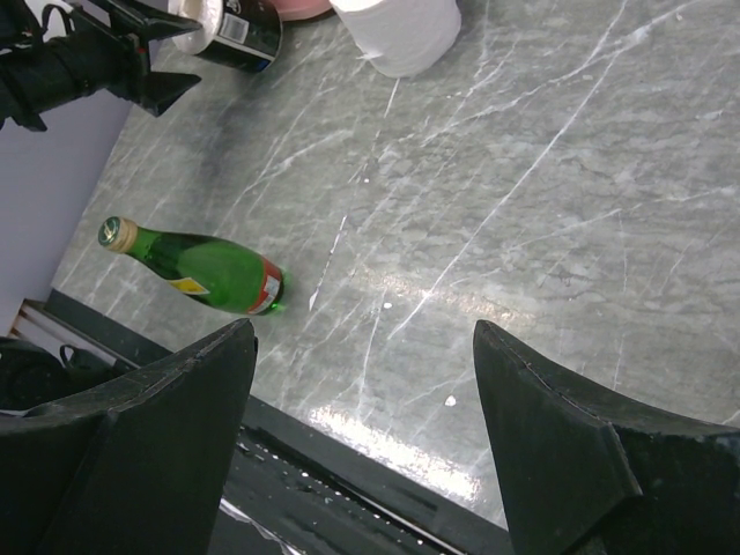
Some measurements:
the white roll seen at (401, 35) side relative to gripper (left/right) = Right.
left/right shift for the green bottle seen at (222, 274) = Left: 141 mm.
the white roll seen at (401, 35) forward offset from the gripper tips along the gripper's axis = 392 mm.
the green bottle seen at (222, 274) distance along gripper axis = 187 mm.
